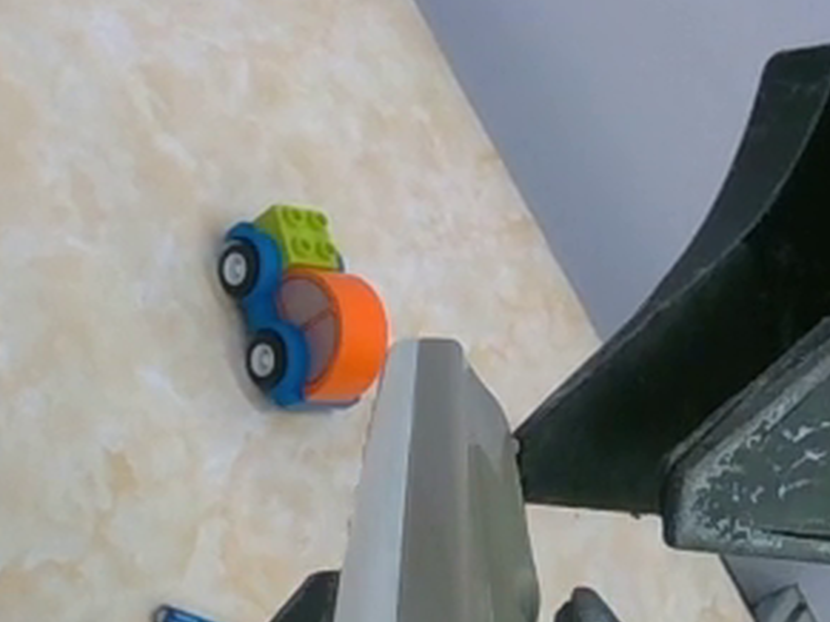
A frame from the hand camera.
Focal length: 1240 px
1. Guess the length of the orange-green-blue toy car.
about 10.2 cm
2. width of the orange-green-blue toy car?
about 6.2 cm
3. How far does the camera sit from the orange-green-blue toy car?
about 57.5 cm
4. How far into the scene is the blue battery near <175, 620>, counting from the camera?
about 49.7 cm
